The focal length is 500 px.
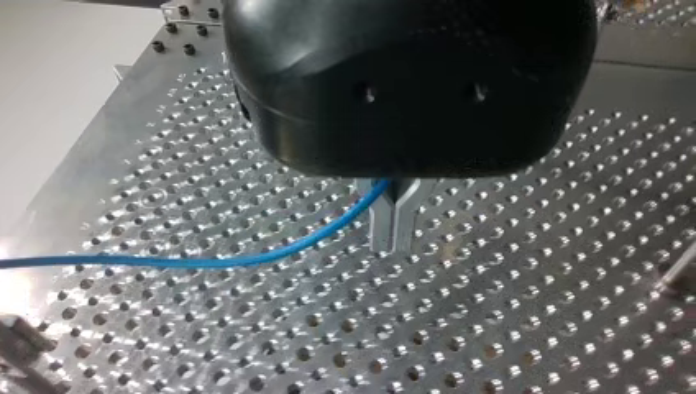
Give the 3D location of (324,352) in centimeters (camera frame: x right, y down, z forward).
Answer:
(-1.6, 7.5, 26.7)

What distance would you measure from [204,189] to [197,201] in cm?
1.2

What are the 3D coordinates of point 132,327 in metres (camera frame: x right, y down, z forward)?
(-0.124, 0.064, 0.280)

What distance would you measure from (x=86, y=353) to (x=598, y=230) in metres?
0.307

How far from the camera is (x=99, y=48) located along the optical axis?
481 millimetres

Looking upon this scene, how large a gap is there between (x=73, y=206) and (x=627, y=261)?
0.353 meters

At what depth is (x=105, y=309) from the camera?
28.7 cm

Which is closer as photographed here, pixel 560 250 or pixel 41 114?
pixel 560 250

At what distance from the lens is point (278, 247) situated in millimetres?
308

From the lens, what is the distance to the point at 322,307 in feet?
0.930

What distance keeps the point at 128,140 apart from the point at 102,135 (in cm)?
2.2

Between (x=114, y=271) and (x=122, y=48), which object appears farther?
(x=122, y=48)

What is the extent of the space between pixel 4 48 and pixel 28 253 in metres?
0.293

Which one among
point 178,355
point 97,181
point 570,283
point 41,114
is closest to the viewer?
point 178,355

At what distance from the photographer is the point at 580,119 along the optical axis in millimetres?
383

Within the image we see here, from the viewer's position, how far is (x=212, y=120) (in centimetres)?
39.1

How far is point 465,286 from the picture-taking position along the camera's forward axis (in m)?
0.291

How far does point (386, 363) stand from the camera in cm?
26.2

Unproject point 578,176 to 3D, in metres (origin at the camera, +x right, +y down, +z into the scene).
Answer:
(0.154, -0.025, 0.343)

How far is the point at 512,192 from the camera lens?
33.4 cm

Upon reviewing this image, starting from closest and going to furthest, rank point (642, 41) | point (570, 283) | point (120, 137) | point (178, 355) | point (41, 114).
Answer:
point (178, 355) < point (570, 283) < point (120, 137) < point (41, 114) < point (642, 41)

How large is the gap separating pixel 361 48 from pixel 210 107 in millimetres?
356

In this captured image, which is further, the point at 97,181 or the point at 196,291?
the point at 97,181
